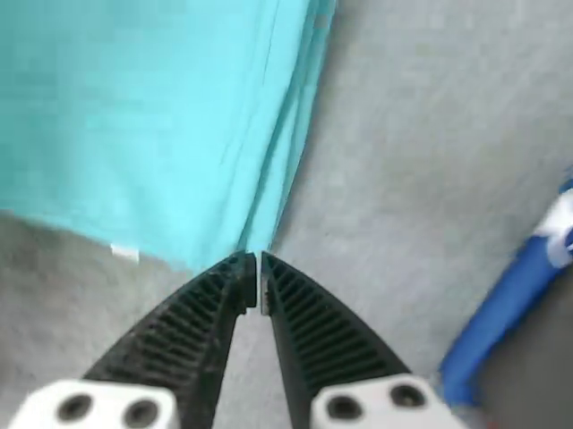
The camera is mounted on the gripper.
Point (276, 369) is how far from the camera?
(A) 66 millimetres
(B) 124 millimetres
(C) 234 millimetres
(C) 234 millimetres
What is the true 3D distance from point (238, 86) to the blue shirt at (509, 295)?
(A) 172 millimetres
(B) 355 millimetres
(A) 172 millimetres
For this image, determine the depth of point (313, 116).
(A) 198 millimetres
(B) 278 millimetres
(A) 198 millimetres
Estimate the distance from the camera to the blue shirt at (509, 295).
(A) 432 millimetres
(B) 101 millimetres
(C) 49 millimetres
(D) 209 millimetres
(D) 209 millimetres
